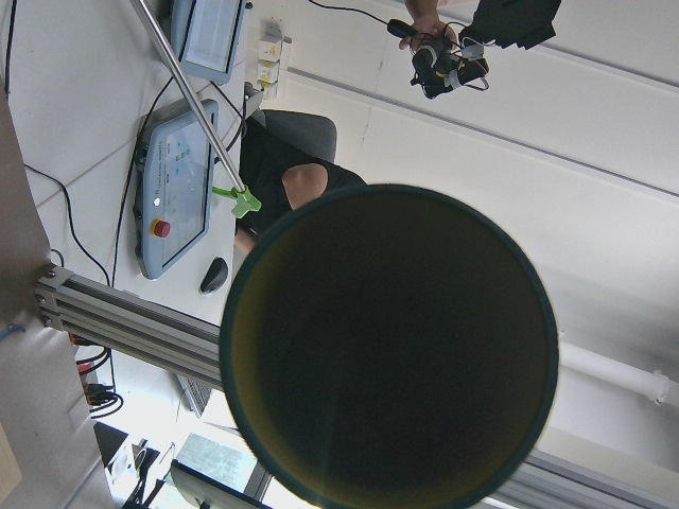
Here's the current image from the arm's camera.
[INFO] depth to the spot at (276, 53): 2.262 meters.
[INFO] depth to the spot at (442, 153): 2.369 meters.
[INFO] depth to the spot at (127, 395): 1.017 meters.
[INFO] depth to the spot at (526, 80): 2.074 meters.
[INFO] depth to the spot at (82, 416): 0.667 meters.
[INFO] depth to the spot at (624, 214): 2.299 meters.
